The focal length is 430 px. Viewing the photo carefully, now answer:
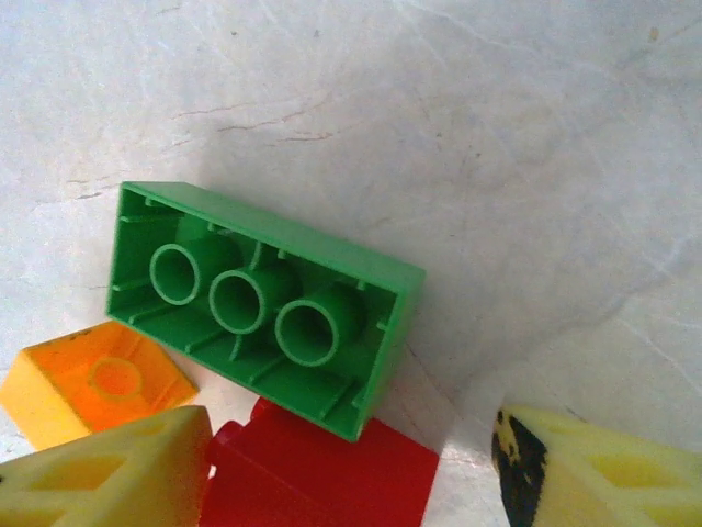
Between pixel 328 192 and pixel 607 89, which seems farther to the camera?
pixel 328 192

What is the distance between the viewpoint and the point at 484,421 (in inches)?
3.67

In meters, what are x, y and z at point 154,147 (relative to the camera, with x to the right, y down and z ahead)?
(-0.051, -0.031, 0.113)

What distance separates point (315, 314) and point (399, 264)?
2.1 centimetres

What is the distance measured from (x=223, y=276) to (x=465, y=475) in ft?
0.228

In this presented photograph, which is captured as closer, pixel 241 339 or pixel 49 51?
pixel 241 339

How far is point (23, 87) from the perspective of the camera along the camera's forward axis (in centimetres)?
12.7

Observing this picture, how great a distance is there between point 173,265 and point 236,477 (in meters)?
0.046

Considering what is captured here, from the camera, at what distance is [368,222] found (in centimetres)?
9.5

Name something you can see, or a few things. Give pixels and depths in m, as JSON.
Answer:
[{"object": "orange brick", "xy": [93, 384], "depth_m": 0.103}, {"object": "red brick", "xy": [330, 478], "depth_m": 0.082}, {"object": "green brick", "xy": [264, 302], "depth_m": 0.082}, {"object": "table", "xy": [527, 132], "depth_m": 0.081}]

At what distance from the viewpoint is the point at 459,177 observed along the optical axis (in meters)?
0.087

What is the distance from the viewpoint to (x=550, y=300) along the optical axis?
0.277 feet

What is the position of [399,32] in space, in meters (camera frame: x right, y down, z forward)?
(0.011, -0.047, 0.086)

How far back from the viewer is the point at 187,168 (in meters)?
0.110

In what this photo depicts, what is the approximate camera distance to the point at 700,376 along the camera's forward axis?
0.254 feet

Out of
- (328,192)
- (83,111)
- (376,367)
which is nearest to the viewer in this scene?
(376,367)

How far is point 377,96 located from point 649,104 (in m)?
0.049

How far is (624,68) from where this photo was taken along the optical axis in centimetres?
7.4
